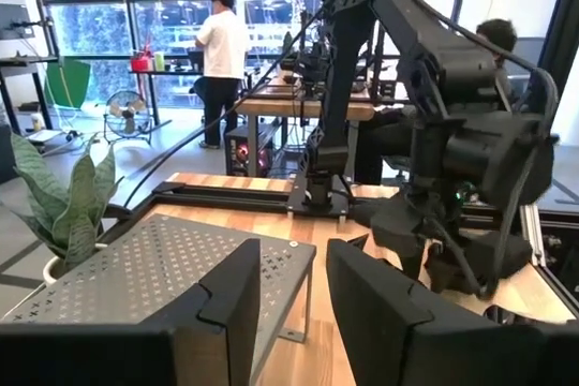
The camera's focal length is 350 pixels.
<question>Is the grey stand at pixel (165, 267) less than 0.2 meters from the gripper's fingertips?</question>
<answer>no</answer>
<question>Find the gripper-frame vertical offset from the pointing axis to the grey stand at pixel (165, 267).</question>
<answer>down: 0.132 meters</answer>
